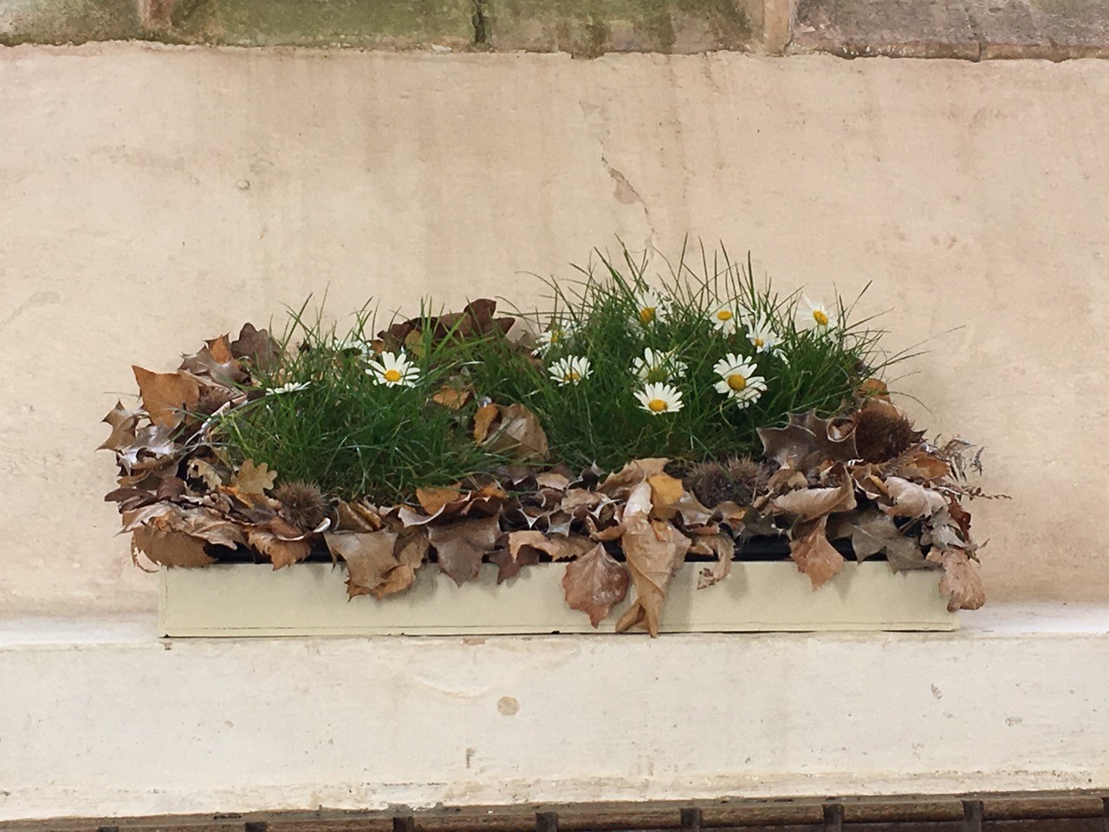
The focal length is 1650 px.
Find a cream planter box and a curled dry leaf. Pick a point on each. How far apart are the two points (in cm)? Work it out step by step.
Cream planter box: pixel (535, 605), depth: about 132.3 cm
Curled dry leaf: pixel (649, 559), depth: about 129.3 cm
Gap in the image plane: about 9.7 cm
Depth gap = 132.3 - 129.3 = 3.0 cm
Straight-line distance = sqrt(gap in the image plane^2 + depth gap^2) = sqrt(9.7^2 + 3.0^2) = 10.2 cm
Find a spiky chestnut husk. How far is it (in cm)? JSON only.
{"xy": [883, 434], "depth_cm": 141.4}
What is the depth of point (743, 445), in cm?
142.0
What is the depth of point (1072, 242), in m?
1.710
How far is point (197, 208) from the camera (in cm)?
165.5
